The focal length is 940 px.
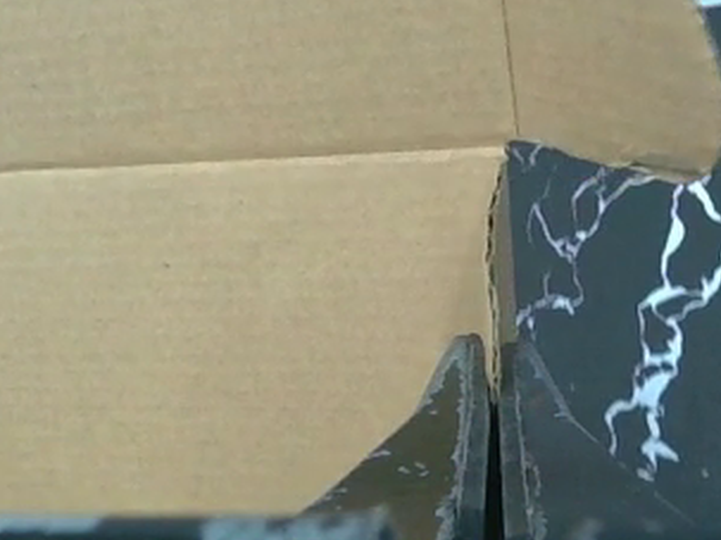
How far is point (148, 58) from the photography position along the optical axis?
17.4 cm

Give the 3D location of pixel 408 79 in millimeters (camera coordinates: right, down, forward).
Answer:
(8, -33, 160)

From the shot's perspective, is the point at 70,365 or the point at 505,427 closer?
the point at 505,427

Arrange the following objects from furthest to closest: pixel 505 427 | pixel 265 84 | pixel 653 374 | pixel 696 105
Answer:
1. pixel 653 374
2. pixel 265 84
3. pixel 696 105
4. pixel 505 427

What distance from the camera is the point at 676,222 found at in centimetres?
39.0

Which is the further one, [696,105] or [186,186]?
[186,186]

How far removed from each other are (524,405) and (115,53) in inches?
4.18

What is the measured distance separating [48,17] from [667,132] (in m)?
0.112

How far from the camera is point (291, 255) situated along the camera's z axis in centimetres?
18.1

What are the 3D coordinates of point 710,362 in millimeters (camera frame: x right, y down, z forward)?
(132, 35, 339)

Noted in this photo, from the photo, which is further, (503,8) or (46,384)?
(46,384)

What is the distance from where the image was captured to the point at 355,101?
165mm

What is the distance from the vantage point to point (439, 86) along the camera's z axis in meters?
0.158

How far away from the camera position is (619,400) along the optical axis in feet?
1.125

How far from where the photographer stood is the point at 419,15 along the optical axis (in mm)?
155

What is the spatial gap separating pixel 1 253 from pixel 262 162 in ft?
0.208

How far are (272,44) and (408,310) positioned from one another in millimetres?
54

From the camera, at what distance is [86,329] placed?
0.202 metres

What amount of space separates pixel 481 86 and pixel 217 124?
1.98 inches

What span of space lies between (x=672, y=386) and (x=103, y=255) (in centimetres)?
22.5

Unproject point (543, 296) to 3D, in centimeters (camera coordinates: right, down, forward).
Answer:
(7.8, 1.1, 39.2)

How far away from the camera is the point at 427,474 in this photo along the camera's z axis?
0.092 m

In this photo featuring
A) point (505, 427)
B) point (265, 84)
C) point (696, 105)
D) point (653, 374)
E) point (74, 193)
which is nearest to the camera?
point (505, 427)
